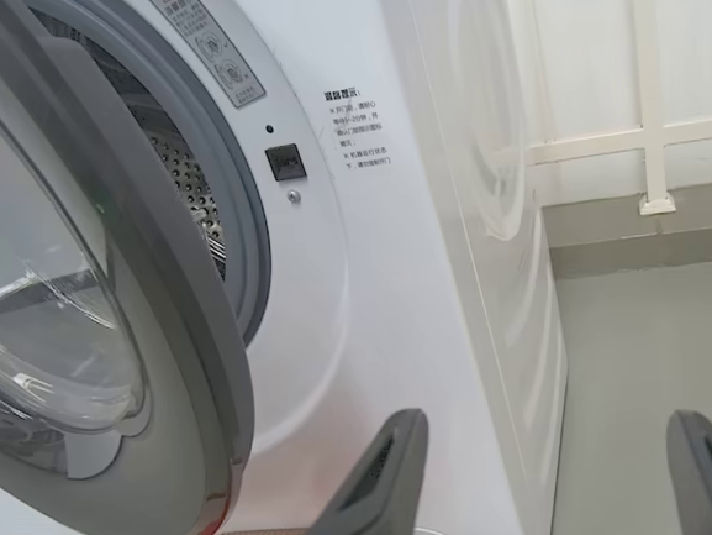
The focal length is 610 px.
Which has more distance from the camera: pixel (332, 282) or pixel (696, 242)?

pixel (696, 242)

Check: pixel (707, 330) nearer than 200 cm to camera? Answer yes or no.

yes

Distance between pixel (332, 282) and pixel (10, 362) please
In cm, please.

31.7 cm

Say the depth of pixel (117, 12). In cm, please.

45.3 cm

